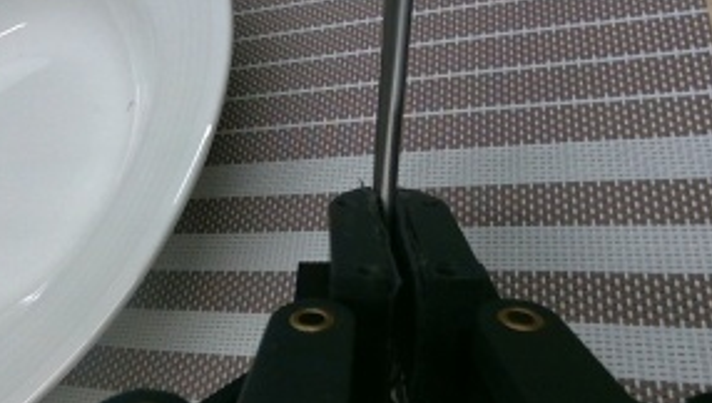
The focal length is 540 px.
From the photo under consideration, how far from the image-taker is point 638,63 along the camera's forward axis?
0.143 meters

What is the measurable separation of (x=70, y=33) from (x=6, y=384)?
0.134 metres

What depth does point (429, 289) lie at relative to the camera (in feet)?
0.242

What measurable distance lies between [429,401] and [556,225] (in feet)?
0.224

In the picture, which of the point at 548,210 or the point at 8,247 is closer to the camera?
the point at 548,210

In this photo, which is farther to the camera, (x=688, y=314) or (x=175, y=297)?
(x=175, y=297)

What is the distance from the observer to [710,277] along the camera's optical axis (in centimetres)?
11.7

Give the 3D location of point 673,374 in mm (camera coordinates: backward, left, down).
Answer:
(-112, -64, 35)

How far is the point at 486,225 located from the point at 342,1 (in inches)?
3.73

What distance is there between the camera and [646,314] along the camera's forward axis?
4.63 inches

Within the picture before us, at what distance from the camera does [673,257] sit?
121 millimetres

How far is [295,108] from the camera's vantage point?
0.551 feet

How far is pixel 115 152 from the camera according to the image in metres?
0.170

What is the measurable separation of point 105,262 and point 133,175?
2.4 centimetres

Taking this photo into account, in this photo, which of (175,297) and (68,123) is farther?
(68,123)

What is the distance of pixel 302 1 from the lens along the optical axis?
18.8 cm

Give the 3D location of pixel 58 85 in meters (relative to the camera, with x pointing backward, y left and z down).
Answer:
(-0.192, 0.109, -0.042)

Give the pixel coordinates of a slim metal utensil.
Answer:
(399, 48)
